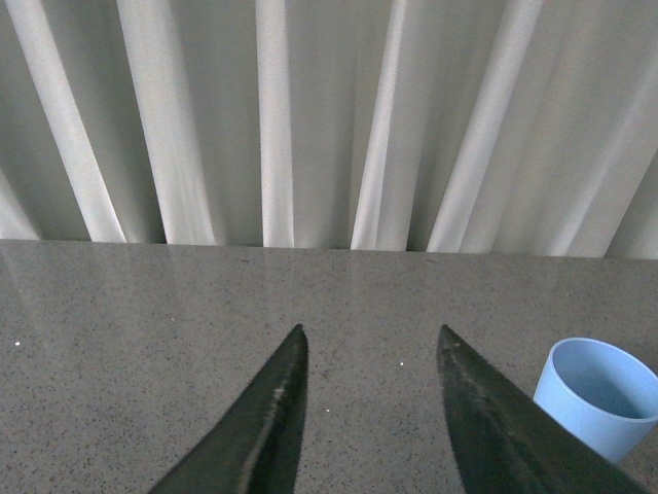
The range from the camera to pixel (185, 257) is 60.5 cm.
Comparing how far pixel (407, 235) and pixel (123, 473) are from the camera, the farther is pixel (407, 235).
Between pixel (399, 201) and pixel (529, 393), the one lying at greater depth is pixel (399, 201).
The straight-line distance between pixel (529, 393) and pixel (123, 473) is 38.3 cm.
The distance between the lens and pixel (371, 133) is 52.3 cm.
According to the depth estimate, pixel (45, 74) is 48.2 cm from the camera.
